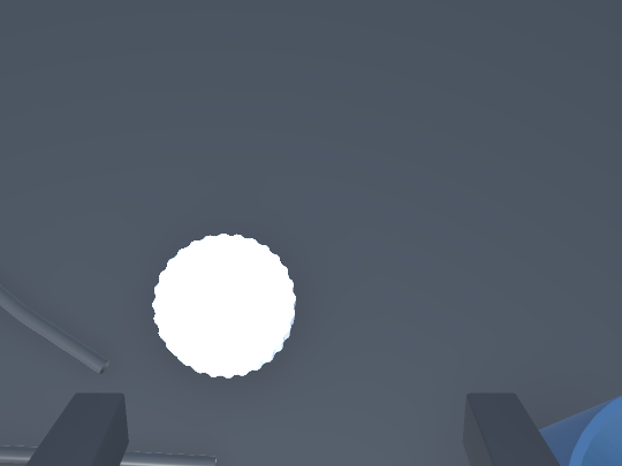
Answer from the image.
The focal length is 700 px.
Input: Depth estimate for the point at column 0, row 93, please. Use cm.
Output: approximately 32.4 cm
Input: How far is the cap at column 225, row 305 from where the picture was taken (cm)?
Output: approximately 28.3 cm
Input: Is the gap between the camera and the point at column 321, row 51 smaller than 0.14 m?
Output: nope
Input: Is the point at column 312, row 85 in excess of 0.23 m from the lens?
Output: yep
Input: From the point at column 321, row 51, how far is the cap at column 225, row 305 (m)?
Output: approximately 0.136 m
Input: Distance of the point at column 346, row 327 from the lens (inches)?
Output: approximately 11.7 in
